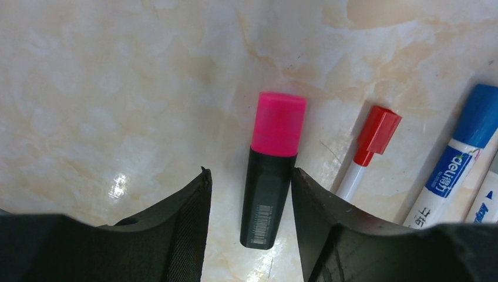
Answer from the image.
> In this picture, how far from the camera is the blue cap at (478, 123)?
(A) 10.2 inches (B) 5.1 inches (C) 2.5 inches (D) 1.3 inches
B
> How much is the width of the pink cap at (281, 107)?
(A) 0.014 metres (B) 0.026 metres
B
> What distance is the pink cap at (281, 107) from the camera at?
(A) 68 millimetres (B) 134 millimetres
B
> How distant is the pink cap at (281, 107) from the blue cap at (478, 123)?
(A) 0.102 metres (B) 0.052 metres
A
